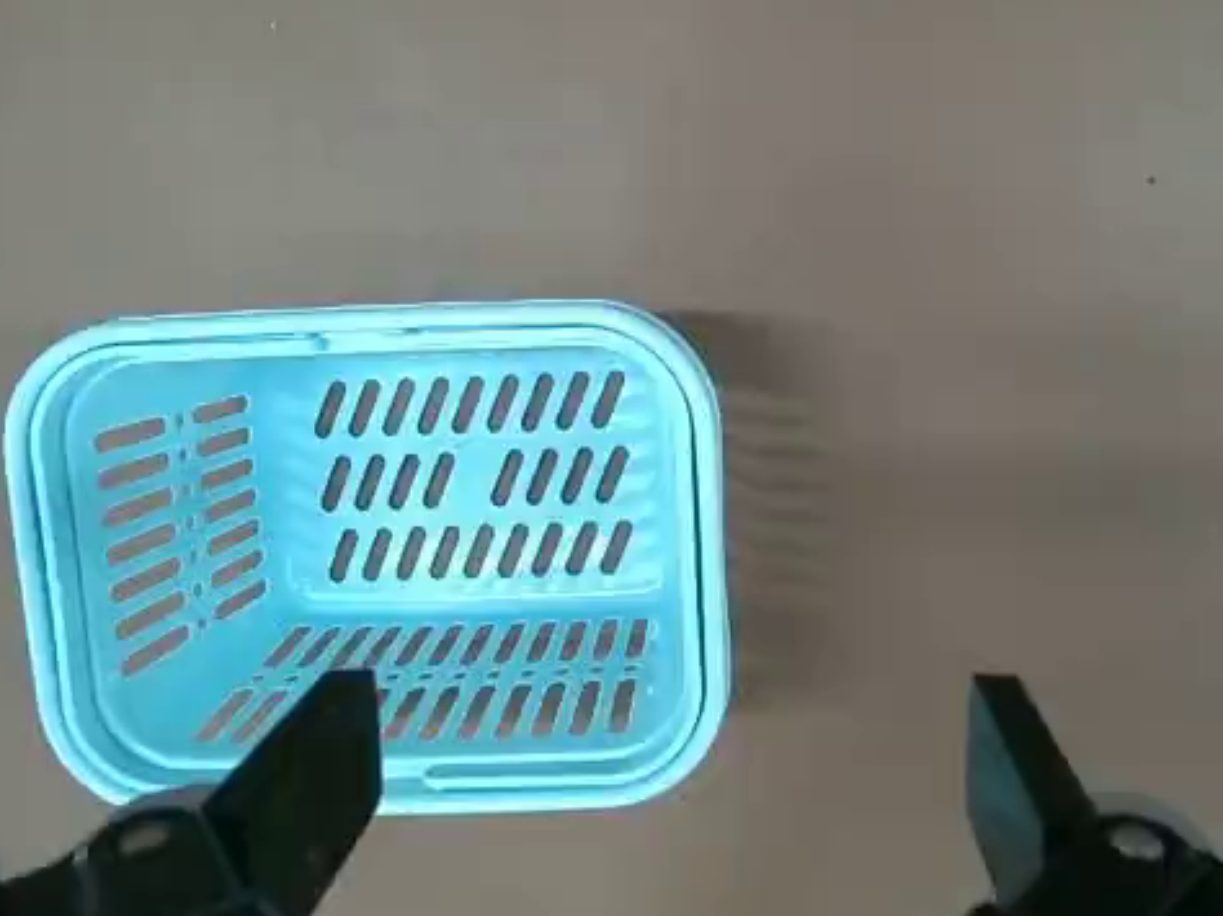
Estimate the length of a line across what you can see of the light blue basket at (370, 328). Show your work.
True size: about 32.4 cm
Opposite edges: (18, 577), (722, 546)
Apparent size = sqrt((722 - 18)^2 + (577 - 546)^2) = 705 px
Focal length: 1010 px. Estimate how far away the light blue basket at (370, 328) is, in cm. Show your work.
Distance from the camera = focal length * true size / apparent size = 1010 * 32.4 / 705 = 46.4 cm
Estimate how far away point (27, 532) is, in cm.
45.4
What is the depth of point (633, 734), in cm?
48.6
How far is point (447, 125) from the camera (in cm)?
60.4
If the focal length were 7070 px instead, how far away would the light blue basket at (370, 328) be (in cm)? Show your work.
Distance from the camera = focal length * true size / apparent size = 7070 * 32.4 / 705 = 324.9 cm
